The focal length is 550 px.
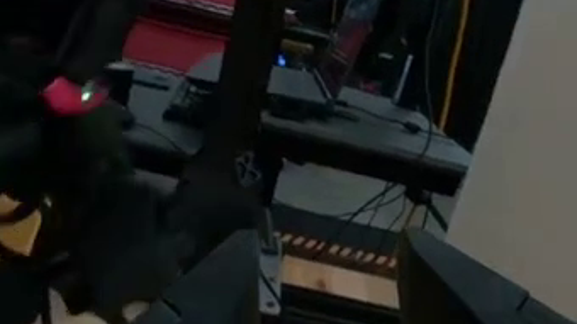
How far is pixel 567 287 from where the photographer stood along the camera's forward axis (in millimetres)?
399

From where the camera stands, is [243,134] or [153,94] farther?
[153,94]

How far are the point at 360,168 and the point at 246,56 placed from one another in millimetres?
440

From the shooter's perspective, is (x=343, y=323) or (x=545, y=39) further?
(x=343, y=323)

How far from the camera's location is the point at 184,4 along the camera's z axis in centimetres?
240.7

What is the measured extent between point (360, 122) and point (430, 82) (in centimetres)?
34.3

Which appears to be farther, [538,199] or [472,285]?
[538,199]

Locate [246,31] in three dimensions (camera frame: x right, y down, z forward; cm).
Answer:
(-3.8, -11.8, 49.7)

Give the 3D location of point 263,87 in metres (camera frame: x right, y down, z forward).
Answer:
(-0.024, -0.070, 0.518)

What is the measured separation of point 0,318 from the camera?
1.029ft

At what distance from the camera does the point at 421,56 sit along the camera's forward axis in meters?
1.262

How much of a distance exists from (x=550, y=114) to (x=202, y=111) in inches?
28.96

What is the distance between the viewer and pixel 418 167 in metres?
0.908

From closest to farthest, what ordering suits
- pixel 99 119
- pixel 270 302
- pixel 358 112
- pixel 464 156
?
pixel 99 119 < pixel 270 302 < pixel 464 156 < pixel 358 112

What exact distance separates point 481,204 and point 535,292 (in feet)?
0.244

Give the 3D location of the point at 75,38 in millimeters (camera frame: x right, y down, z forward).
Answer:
(-109, -63, 277)

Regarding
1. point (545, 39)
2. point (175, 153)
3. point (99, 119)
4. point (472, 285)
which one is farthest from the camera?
point (175, 153)

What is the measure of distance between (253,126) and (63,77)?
0.880ft

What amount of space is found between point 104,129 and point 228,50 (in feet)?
0.706

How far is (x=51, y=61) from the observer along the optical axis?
27.5 centimetres

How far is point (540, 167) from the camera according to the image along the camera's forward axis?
1.312ft

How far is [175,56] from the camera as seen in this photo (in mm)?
2487

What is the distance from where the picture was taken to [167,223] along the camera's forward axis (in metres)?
0.324
